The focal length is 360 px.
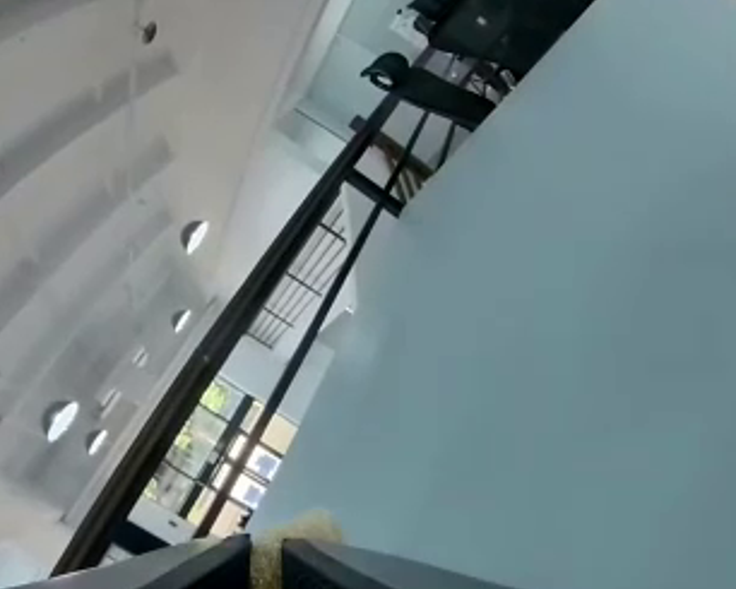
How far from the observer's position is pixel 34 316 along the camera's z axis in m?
3.55

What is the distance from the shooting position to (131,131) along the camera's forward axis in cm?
413.5

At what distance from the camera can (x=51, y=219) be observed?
3395mm

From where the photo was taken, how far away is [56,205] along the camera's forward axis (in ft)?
11.14

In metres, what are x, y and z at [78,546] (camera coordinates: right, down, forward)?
(-0.519, 0.463, 0.425)

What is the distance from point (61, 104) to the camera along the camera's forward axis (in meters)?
2.82

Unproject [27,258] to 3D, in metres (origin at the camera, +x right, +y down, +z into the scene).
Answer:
(-3.991, -0.639, 3.200)

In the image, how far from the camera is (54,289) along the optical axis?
12.476ft

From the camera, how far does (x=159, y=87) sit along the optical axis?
4.22 meters

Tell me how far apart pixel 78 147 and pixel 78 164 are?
0.732 ft

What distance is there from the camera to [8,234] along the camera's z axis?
279.2 centimetres

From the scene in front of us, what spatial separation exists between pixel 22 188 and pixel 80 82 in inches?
51.60

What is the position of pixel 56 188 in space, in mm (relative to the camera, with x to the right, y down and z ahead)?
(-3524, -1447, 3289)

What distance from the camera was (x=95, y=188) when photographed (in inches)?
155.32
